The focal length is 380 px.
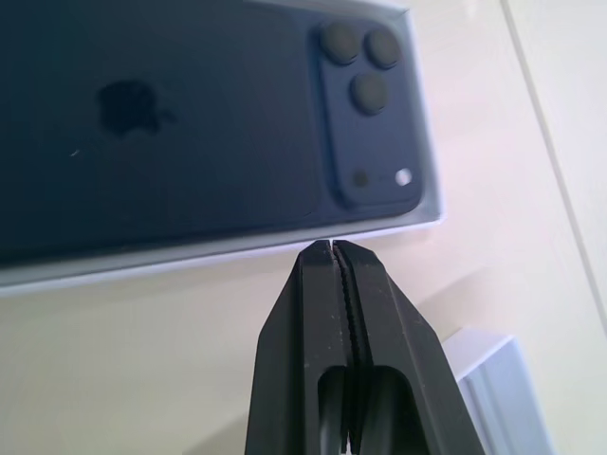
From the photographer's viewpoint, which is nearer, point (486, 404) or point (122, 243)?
point (122, 243)

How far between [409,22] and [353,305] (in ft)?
0.556

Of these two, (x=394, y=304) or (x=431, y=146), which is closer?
(x=394, y=304)

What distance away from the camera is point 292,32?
0.441 feet

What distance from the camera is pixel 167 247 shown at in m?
0.109

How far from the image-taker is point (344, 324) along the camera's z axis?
0.220 ft

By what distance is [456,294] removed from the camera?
0.184 metres

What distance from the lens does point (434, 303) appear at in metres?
0.177

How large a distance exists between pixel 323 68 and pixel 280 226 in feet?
0.205

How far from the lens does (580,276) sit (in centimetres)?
23.7

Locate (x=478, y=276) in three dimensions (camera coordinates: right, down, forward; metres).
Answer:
(0.093, 0.026, 0.193)

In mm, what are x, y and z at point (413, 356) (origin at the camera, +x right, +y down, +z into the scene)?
(19, 21, 61)

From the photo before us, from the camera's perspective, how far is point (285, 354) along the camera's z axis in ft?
0.203

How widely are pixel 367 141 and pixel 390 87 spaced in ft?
0.091

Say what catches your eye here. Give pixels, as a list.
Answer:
- white box (285,243)

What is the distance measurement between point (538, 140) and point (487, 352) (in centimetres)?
14.5

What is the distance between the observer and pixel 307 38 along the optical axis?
0.137m

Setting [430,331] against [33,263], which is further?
[33,263]
